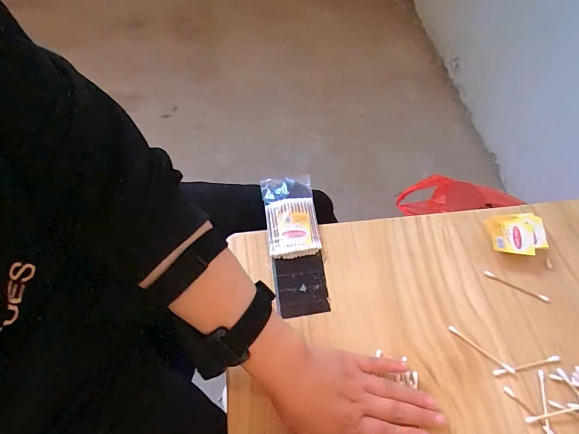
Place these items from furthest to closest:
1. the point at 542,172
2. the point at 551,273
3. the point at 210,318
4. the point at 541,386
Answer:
the point at 542,172 > the point at 551,273 > the point at 541,386 > the point at 210,318

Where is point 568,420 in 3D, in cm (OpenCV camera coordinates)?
(27.2, 19.9, 34.4)

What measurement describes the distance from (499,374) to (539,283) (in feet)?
0.412

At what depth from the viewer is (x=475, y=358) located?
37.1 cm

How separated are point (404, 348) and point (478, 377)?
3.02 inches

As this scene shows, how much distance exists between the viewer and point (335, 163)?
1242mm

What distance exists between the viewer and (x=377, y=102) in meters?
1.358

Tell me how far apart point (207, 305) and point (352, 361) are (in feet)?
0.540

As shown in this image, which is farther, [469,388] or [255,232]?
[255,232]

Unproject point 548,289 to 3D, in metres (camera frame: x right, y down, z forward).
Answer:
(0.302, 0.085, 0.410)

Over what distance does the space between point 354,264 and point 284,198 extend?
12.1cm

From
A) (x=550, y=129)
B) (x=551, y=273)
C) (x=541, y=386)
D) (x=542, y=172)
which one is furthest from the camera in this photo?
(x=542, y=172)

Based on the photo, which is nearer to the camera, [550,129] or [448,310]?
[448,310]

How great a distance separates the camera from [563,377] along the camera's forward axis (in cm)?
35.8

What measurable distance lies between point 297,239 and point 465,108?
3.722 feet

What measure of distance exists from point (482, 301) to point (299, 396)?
0.813 feet

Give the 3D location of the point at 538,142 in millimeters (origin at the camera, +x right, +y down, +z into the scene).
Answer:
(822, -246, 1164)

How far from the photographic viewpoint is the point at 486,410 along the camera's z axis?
35.0cm

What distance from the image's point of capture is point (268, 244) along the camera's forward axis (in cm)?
43.3

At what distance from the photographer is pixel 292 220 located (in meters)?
0.438

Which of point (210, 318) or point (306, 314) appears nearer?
point (210, 318)

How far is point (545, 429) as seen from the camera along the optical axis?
34.0 centimetres

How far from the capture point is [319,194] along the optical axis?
60.0 cm
